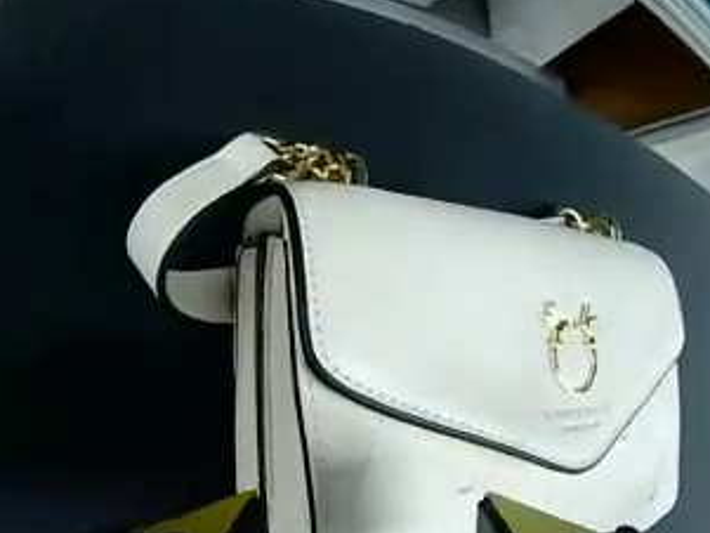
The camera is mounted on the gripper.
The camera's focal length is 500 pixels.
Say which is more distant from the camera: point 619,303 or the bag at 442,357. point 619,303
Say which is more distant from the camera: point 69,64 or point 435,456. point 69,64
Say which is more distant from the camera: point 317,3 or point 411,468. point 317,3
